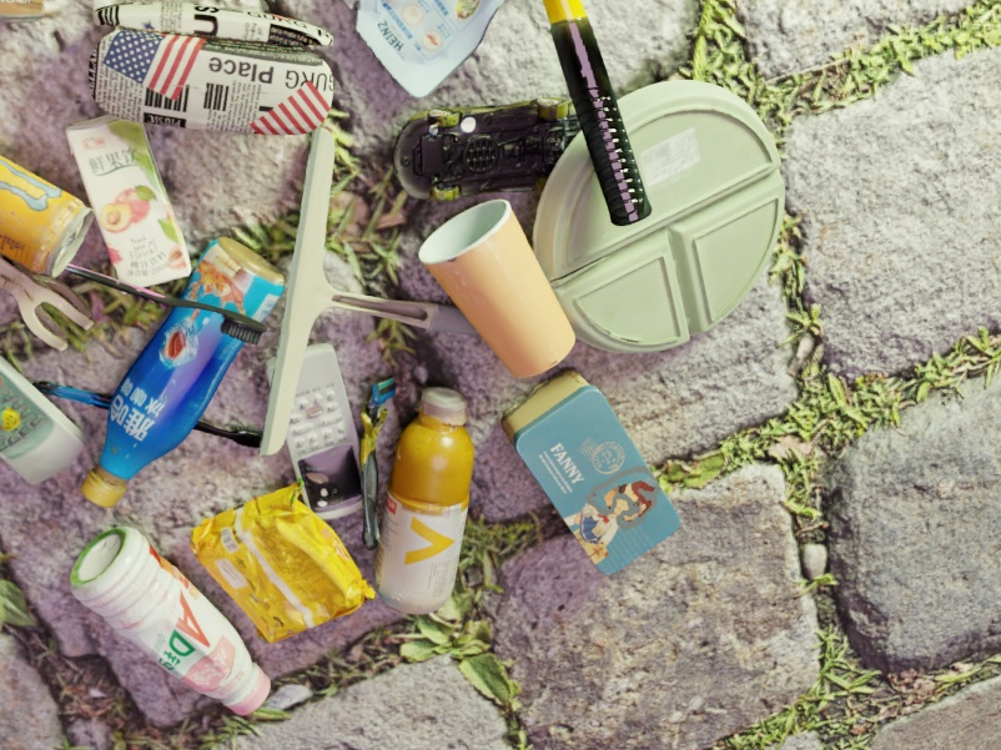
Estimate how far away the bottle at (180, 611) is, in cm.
93.2
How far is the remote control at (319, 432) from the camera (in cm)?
92.5
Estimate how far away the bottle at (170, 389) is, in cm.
85.2
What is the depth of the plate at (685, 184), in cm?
90.9
